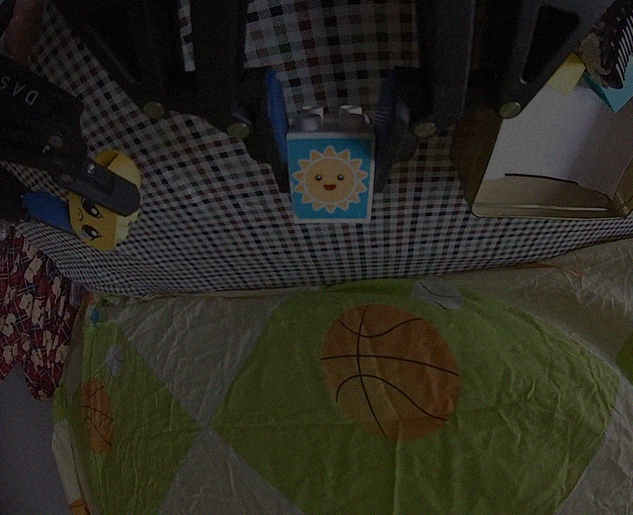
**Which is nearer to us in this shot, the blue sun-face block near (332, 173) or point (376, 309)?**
blue sun-face block near (332, 173)

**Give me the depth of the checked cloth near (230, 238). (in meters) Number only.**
0.305

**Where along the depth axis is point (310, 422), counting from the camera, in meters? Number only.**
0.281

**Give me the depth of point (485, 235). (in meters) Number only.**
0.278

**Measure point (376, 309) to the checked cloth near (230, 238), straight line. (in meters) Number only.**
0.186

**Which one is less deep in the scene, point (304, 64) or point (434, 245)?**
point (304, 64)

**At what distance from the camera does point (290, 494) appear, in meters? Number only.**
0.243

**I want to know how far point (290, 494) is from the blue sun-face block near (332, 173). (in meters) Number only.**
0.337

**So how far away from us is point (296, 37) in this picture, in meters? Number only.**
0.124

